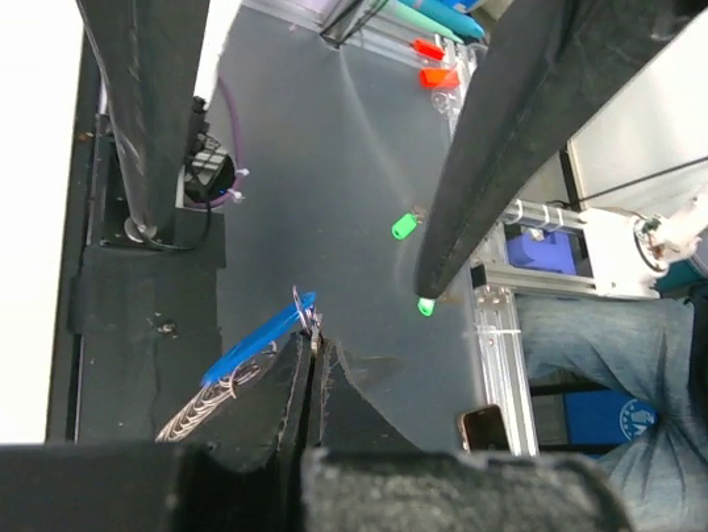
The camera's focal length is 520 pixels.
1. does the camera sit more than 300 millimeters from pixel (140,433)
yes
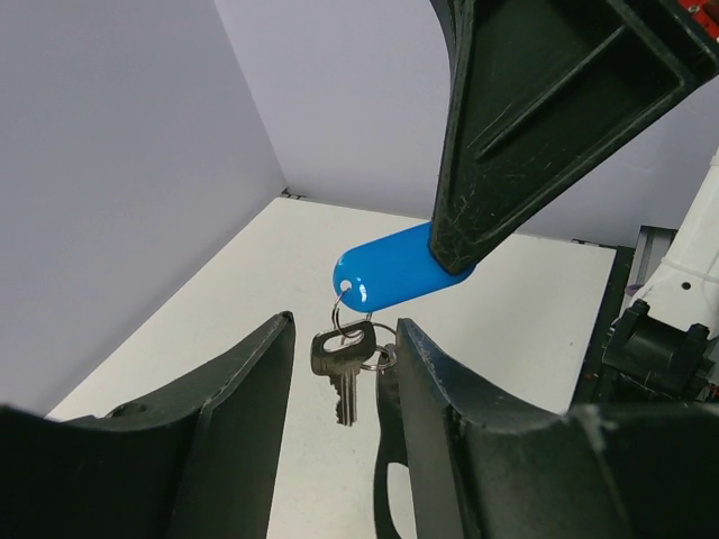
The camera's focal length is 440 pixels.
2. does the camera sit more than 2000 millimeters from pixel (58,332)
no
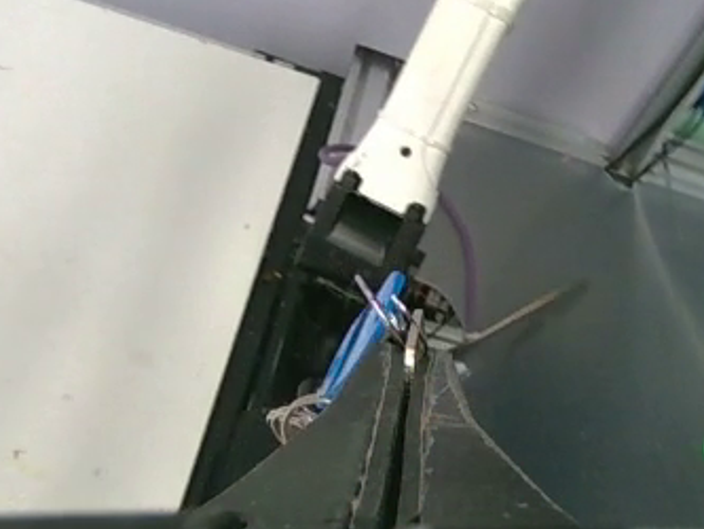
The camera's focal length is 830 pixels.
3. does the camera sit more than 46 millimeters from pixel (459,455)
yes
